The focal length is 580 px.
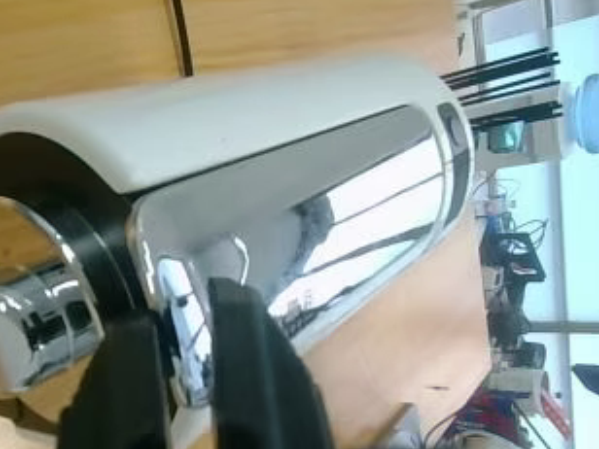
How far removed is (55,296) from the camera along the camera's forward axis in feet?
0.423

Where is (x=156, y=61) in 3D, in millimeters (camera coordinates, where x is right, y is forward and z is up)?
(-103, 428, 116)

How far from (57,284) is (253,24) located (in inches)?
17.35

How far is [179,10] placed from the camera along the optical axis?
0.451 m

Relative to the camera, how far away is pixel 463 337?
96.6 cm

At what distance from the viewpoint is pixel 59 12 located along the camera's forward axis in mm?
359

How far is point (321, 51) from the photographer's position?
2.056 feet

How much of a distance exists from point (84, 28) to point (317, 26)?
0.296m

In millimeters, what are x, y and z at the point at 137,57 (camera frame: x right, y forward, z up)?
(-112, 411, 115)

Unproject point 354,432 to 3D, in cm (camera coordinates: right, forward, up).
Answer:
(6.5, 64.8, -23.4)

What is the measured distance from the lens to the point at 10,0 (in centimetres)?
33.2

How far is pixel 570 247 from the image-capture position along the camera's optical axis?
144.07 inches

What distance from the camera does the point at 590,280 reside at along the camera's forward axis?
3645mm

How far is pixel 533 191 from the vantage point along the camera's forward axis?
3.668 meters

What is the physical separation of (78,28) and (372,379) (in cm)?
50.0

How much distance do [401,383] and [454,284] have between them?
22.9 cm
